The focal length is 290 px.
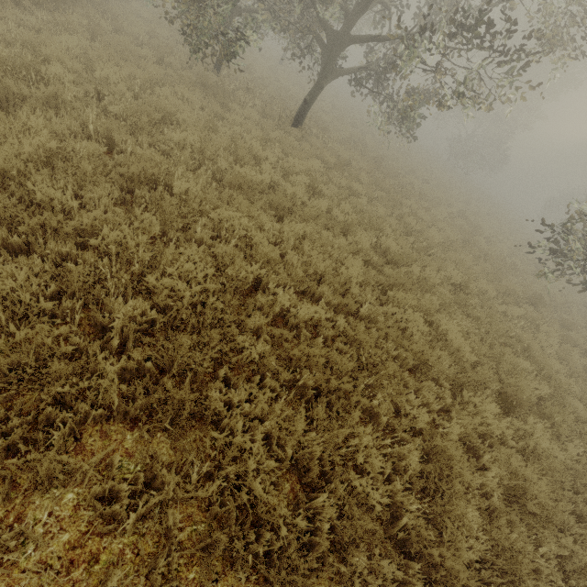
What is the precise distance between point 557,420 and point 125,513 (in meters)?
7.14

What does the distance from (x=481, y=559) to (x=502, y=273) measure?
1185cm

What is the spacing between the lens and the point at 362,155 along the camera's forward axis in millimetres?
15180

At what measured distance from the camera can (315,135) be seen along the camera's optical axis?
43.5 feet

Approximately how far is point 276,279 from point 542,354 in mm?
7535

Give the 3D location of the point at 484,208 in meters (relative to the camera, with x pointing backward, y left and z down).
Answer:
(-22.86, -14.89, -6.61)

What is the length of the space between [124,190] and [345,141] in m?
13.1

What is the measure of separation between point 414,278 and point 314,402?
15.8 ft

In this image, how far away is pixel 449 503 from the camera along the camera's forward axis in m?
3.32

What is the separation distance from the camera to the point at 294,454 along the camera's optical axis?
3137 millimetres

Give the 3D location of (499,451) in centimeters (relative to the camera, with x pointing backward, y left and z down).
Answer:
(-450, -316, 243)

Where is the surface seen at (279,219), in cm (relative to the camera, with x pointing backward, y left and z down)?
(-688, 33, -173)

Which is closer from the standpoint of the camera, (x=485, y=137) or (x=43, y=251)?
(x=43, y=251)

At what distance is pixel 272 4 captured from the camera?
10.1m

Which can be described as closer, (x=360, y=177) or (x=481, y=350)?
(x=481, y=350)

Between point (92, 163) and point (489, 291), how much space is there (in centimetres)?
1048

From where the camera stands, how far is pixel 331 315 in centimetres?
475

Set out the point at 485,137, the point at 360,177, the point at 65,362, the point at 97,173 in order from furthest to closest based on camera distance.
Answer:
the point at 485,137
the point at 360,177
the point at 97,173
the point at 65,362

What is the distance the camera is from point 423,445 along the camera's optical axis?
391 cm

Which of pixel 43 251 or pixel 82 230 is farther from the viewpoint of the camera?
pixel 82 230

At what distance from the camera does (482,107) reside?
332 inches

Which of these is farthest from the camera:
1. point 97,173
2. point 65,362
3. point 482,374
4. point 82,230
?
point 482,374

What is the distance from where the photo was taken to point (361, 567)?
2.67 meters
